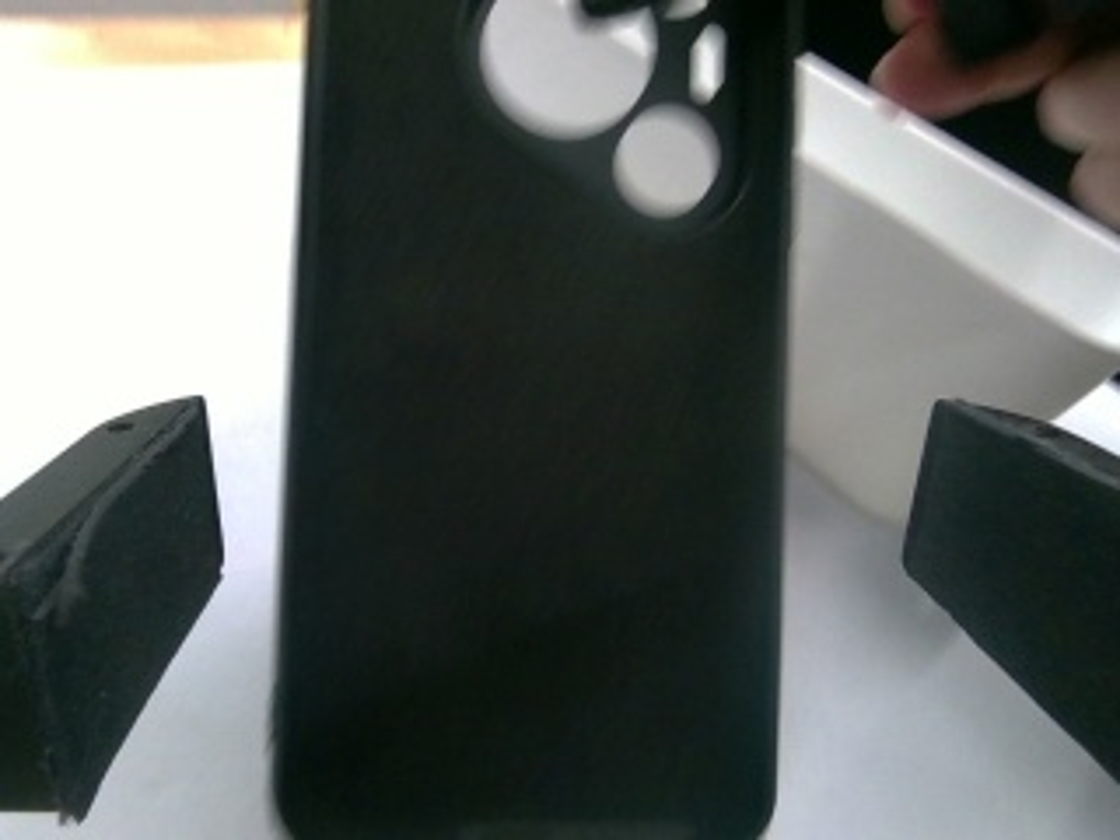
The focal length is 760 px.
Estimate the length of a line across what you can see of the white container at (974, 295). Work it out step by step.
True size ~ 13.2 cm
Edge pixels: (820, 474), (1000, 170)
Size in pixels = sqrt((1000 - 820)**2 + (474 - 170)**2) = 353 px
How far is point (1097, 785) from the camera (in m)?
0.220
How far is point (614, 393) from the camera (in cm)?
11.6
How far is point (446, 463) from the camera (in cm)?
11.2
